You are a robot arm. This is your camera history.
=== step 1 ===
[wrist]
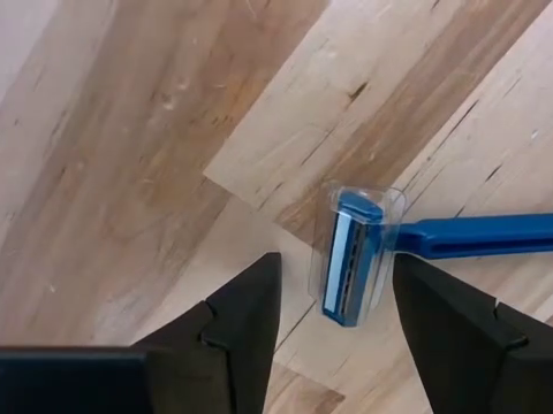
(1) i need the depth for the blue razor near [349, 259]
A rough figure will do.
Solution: approx. 0.09m
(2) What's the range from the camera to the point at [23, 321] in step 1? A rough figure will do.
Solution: approx. 0.11m
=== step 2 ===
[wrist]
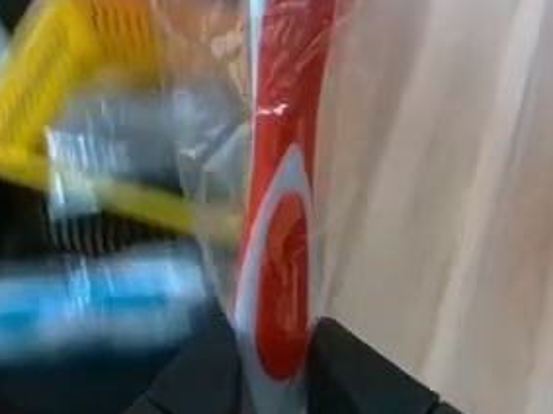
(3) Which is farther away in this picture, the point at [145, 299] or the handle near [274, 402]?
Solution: the point at [145, 299]
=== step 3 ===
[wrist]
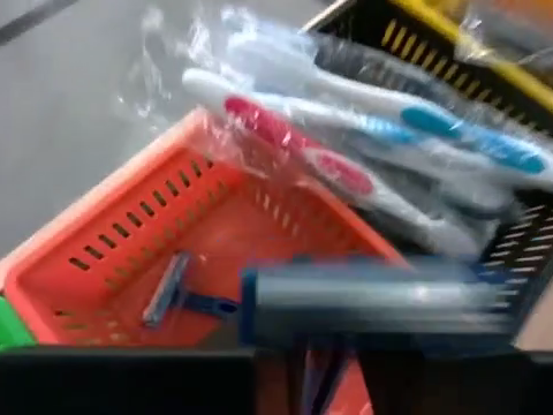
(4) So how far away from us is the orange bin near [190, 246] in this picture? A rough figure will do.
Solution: approx. 0.20m
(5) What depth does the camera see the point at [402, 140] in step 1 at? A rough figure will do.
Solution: approx. 0.10m
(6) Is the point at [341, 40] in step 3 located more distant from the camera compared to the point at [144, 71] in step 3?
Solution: yes
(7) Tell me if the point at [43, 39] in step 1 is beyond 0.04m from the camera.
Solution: yes
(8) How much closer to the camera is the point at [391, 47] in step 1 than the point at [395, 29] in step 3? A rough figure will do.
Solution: 0.11m
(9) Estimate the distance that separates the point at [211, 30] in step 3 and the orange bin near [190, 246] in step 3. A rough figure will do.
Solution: approx. 0.11m
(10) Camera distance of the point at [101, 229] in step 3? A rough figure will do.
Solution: approx. 0.16m
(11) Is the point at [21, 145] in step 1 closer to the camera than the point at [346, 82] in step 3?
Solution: yes
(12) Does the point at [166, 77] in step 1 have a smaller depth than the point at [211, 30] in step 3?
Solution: yes
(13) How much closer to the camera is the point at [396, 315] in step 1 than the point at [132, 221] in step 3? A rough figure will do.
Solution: 0.04m
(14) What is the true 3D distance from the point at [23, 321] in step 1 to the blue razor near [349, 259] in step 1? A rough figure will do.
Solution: approx. 0.09m
